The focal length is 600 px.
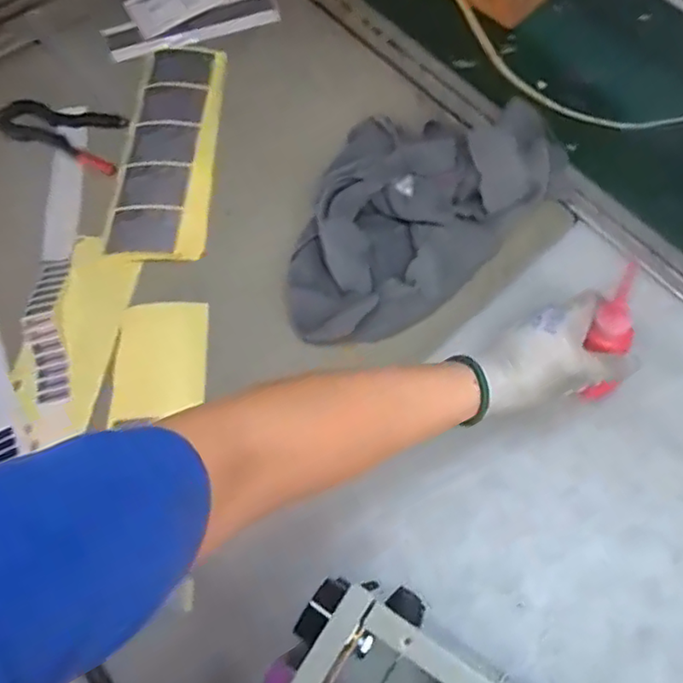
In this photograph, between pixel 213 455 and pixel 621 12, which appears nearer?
pixel 213 455

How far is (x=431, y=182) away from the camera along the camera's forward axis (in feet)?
2.026

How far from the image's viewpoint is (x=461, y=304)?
1.896 ft

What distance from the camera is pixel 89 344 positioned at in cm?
59.6

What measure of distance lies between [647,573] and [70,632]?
43.1 centimetres

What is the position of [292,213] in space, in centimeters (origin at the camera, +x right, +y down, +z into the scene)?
(-4.6, -12.9, 61.0)

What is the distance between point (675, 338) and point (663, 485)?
139mm

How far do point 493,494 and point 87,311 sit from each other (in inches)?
16.36

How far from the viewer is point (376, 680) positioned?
0.452 metres

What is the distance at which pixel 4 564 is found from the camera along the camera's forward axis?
0.807ft

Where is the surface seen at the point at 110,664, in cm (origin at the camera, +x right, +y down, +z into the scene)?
(-17.0, 24.3, 48.7)

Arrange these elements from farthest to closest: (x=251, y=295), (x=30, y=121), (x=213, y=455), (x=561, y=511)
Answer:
(x=30, y=121), (x=251, y=295), (x=561, y=511), (x=213, y=455)

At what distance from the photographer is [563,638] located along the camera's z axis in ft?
1.534

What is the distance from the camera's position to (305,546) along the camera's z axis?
0.523m

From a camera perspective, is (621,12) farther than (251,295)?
Yes

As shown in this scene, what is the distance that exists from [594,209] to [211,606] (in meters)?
0.534

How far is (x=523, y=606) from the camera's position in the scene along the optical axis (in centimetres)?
48.1

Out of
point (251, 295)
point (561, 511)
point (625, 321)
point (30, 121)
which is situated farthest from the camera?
point (30, 121)

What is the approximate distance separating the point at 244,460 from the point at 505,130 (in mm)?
442

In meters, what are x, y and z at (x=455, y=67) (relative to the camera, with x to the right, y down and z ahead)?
(0.141, -0.334, 0.703)

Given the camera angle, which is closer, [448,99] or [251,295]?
[251,295]

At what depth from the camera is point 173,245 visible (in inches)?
24.46

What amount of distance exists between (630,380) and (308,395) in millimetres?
334
